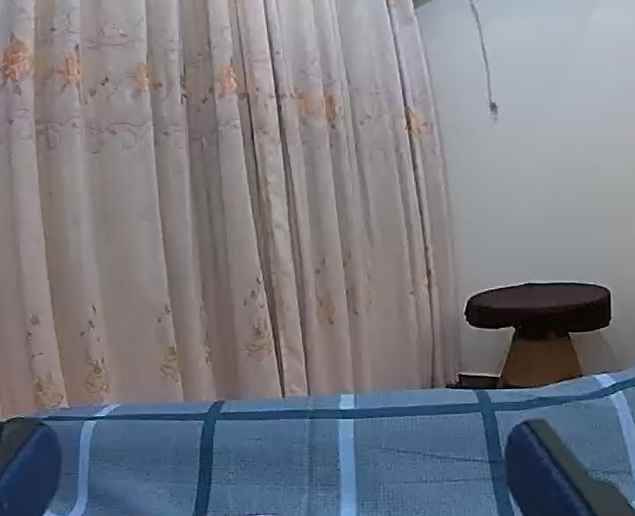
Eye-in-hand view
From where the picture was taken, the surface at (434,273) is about 2.5 m away.
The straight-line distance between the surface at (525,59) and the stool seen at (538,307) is 1.2 m.
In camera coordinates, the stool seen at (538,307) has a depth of 1.9 m.
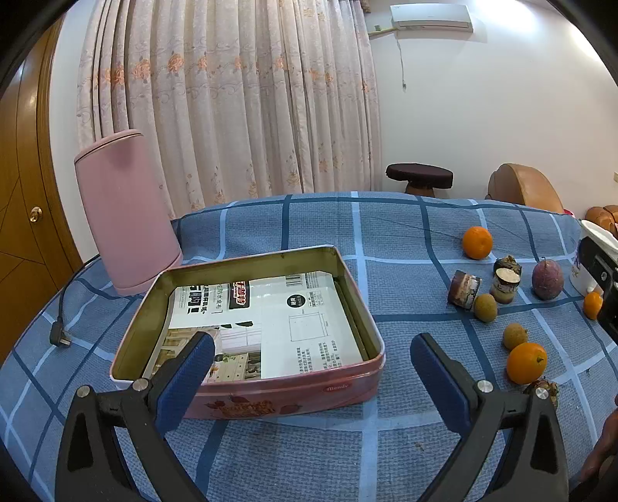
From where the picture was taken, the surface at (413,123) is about 2.0 m away.
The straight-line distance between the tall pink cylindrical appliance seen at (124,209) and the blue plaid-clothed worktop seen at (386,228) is 0.4 m.
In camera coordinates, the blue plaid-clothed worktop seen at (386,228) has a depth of 0.3 m.
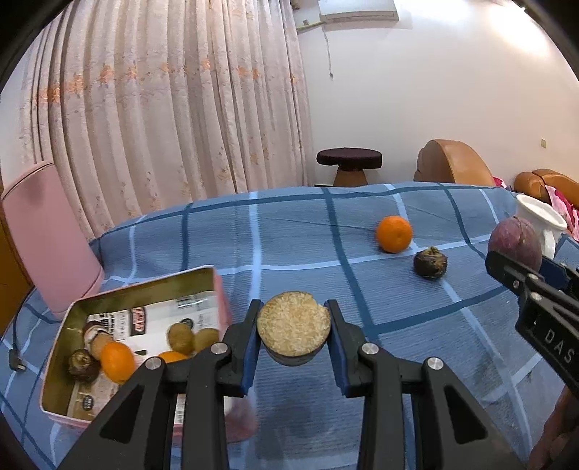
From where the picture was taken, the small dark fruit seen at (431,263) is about 0.2 m away.
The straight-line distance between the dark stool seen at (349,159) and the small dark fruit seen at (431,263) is 1.8 m.
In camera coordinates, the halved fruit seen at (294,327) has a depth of 0.1 m.
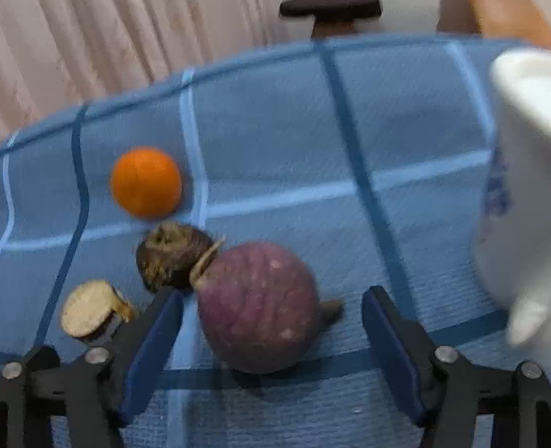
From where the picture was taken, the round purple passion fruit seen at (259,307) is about 0.1 m away.
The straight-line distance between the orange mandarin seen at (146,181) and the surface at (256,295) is 0.1 m.
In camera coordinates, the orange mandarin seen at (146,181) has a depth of 0.2 m.
